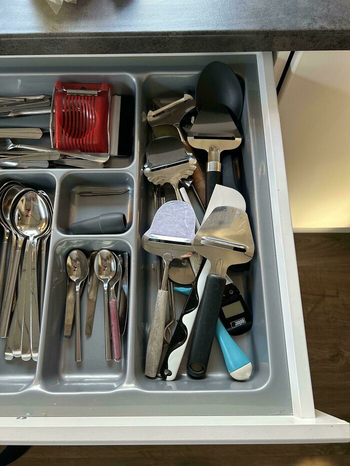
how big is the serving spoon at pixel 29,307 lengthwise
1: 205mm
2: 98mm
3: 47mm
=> 1
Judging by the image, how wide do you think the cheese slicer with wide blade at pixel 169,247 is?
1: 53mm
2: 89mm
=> 1
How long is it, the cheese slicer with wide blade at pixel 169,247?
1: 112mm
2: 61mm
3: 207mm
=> 3
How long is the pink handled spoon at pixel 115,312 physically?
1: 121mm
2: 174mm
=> 1
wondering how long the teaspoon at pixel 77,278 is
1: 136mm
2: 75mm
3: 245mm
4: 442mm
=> 1
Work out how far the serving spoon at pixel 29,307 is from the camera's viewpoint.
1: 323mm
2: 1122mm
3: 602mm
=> 3
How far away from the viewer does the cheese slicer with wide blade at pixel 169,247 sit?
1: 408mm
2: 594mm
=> 2
